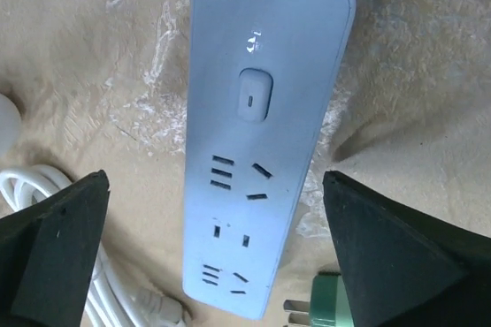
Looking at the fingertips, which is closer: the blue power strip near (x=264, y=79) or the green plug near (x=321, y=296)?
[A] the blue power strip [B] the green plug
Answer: A
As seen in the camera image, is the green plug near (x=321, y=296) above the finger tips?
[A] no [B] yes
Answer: A
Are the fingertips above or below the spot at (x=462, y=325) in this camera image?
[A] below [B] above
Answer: B
